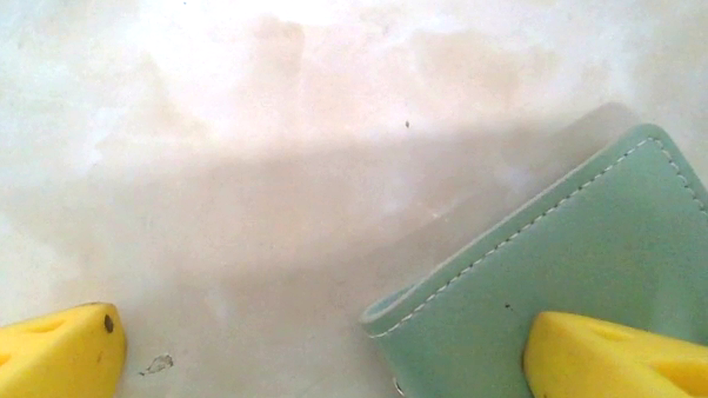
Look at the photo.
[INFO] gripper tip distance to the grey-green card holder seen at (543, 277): 4.4 cm
